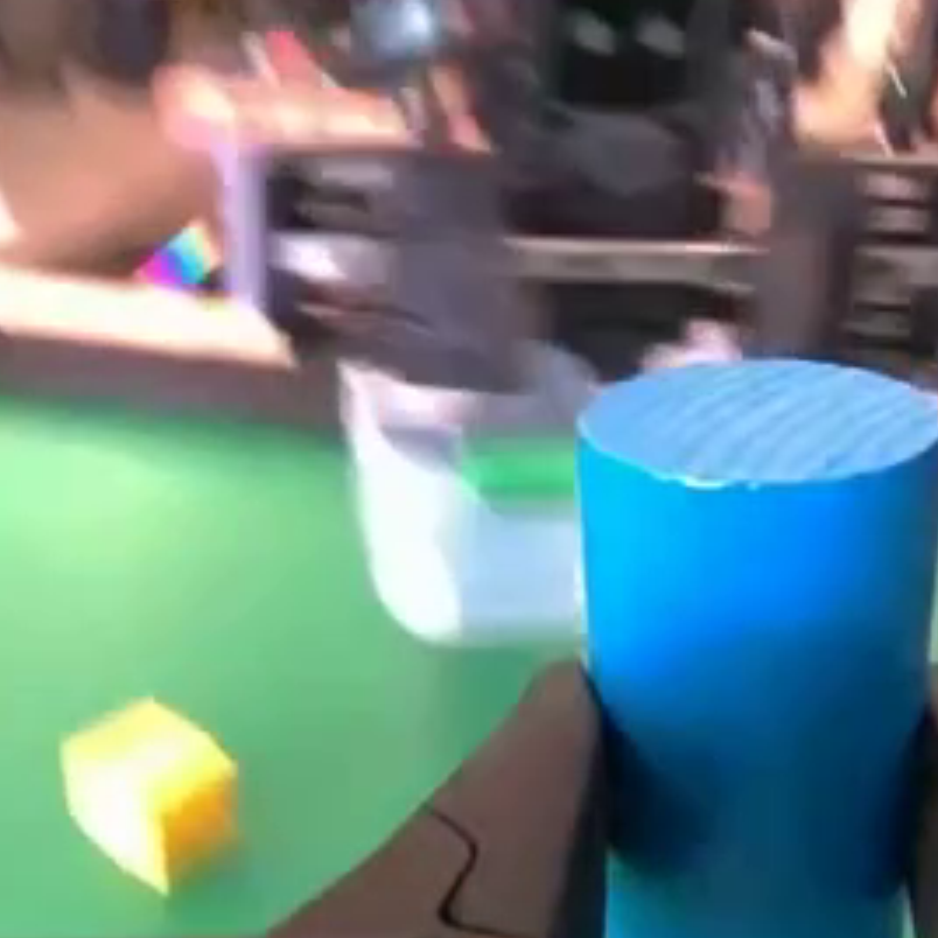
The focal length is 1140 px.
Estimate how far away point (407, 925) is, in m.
0.06
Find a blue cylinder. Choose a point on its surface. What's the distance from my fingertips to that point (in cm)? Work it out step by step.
Where the fingertips would meet: pixel (743, 730), depth ≈ 11.0 cm
Blue cylinder: pixel (761, 715), depth ≈ 8.6 cm
Ahead = object depth - fingertip depth = 8.6 - 11.0 = -2.4 cm
Right of the fingertips ≈ -0.1 cm
Down from the fingertips ≈ -0.5 cm
Total distance = √(ahead² + right² + down²) = √((-2.4)² + (-0.1)² + (-0.5)²) = 2.5 cm
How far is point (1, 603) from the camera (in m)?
0.44
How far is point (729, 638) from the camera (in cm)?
8.3
